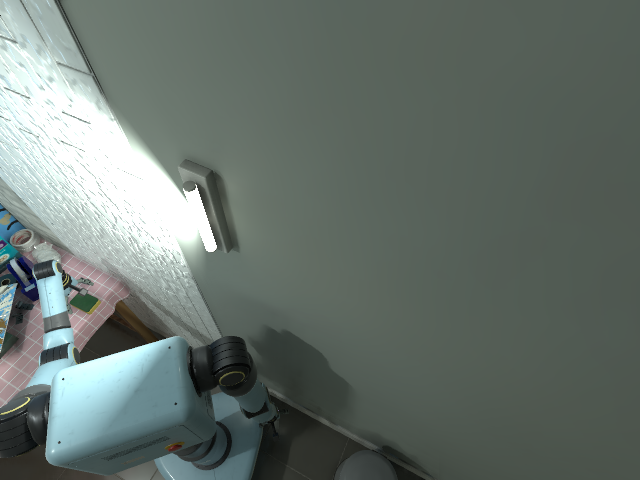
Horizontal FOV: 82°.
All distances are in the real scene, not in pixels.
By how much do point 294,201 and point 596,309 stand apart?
0.438 metres

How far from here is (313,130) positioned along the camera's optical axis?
45.6cm

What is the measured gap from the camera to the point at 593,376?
579 mm

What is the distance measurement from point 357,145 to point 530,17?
8.21 inches

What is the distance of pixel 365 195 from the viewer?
50.2 cm

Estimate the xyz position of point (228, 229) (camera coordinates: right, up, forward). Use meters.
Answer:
(-0.190, 0.022, 0.762)

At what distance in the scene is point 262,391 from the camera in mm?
1141

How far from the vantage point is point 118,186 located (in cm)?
84.3

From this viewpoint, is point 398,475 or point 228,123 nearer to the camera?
point 228,123

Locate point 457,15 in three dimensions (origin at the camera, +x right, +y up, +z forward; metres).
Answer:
(0.111, 0.180, 0.295)

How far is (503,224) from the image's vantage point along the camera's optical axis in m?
0.433

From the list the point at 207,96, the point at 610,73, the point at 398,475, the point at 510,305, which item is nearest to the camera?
the point at 610,73

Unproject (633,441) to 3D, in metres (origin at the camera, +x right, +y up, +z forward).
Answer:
(0.577, -0.371, 0.675)

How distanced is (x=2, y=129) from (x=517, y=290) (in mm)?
1178

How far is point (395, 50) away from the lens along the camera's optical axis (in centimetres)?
33.8

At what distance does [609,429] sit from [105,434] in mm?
1001

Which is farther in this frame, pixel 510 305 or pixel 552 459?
pixel 552 459

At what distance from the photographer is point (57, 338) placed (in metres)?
1.170

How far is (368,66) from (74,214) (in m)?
1.160

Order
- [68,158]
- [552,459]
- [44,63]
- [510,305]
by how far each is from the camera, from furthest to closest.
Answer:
1. [552,459]
2. [68,158]
3. [44,63]
4. [510,305]

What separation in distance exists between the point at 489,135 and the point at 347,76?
0.154 metres

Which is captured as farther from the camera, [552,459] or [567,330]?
[552,459]

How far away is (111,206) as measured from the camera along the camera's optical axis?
0.962 meters
